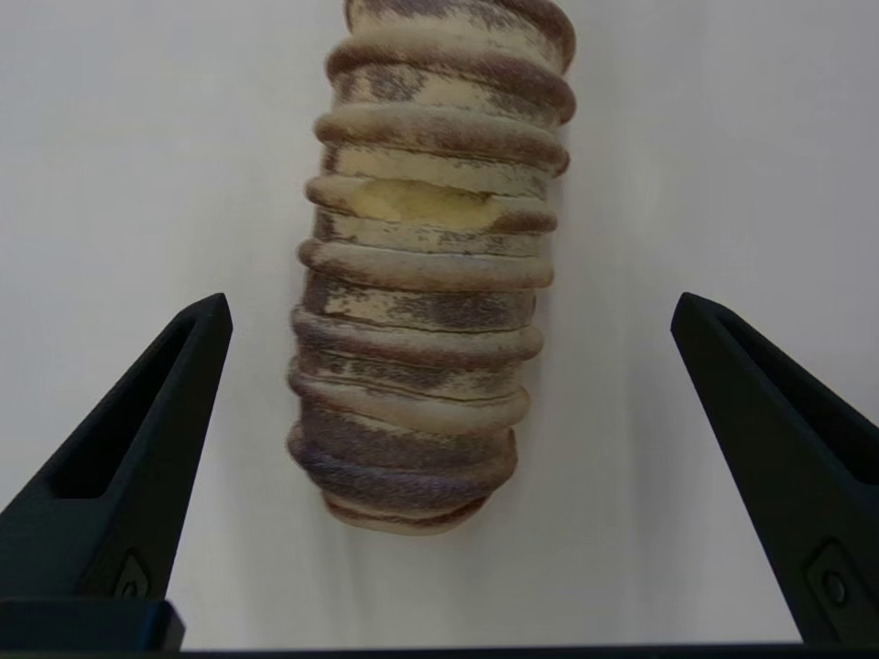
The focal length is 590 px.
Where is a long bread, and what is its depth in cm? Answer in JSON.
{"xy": [426, 274], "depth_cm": 13.6}
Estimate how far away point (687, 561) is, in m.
0.211
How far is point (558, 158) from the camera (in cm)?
14.4
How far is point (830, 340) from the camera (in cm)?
19.3
